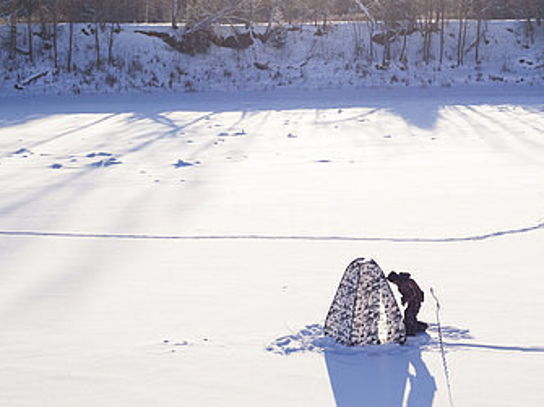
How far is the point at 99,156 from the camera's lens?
1490 cm

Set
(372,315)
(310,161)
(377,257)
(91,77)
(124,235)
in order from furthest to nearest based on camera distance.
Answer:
(91,77)
(310,161)
(124,235)
(377,257)
(372,315)

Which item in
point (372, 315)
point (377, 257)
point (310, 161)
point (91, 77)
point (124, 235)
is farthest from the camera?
point (91, 77)

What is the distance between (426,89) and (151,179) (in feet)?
72.8

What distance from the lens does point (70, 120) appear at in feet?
72.6

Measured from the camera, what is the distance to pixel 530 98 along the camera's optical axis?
2847cm

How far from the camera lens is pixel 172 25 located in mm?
37170

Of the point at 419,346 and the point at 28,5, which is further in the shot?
the point at 28,5

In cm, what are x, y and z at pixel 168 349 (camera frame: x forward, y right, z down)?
(466, -65, 92)

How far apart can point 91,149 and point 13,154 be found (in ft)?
5.22

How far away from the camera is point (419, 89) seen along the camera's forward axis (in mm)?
31878

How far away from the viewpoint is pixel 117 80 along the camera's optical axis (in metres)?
32.1

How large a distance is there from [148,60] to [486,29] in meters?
19.5

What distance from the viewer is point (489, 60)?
3802cm

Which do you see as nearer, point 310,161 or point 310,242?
point 310,242

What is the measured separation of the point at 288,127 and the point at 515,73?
19994mm

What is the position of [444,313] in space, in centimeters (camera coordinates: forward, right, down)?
(516, 124, 80)

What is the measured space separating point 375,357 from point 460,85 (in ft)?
101

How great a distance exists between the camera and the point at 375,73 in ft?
113

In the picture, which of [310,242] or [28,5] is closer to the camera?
[310,242]

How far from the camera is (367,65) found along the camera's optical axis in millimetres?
35306

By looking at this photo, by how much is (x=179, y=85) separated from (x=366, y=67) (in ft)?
30.1

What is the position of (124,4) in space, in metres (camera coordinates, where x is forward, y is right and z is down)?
(48.07, -9.67, -13.14)
